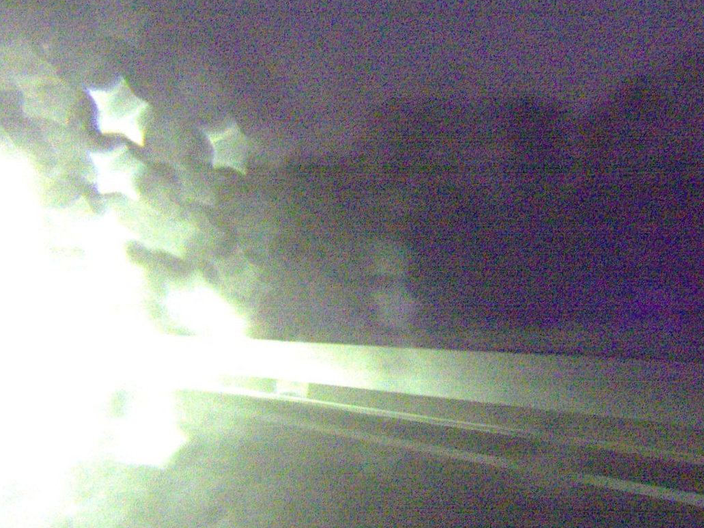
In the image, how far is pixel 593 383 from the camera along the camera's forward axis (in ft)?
22.6

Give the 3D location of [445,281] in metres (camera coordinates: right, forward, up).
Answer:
(6.43, 46.09, -1.17)

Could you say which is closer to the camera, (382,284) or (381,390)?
(381,390)

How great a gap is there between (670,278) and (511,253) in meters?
11.5

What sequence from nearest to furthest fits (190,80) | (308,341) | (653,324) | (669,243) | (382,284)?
(190,80) → (308,341) → (653,324) → (669,243) → (382,284)

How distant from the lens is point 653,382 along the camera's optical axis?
6.43 meters

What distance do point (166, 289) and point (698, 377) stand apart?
233 feet

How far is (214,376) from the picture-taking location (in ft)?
41.2

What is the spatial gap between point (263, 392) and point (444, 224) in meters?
36.2

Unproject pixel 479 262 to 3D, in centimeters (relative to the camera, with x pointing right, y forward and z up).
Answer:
(831, 4356, 9)

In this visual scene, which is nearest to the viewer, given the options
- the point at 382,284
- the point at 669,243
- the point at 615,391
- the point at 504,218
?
the point at 615,391

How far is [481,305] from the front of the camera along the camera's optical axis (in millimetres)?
40785

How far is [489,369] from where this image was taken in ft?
26.1

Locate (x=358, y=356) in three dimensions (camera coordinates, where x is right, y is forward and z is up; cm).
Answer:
(10, 979, -129)

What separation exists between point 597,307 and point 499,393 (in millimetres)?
28973

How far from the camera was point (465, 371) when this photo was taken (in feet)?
27.1

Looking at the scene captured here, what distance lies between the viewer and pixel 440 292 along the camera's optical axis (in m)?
45.0

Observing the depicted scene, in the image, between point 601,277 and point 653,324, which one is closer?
point 653,324

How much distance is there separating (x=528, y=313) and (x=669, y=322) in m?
8.67

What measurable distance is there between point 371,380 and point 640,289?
2799 cm

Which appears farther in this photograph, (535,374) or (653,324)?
(653,324)

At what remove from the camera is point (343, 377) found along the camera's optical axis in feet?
32.7

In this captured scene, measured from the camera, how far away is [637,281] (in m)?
34.0
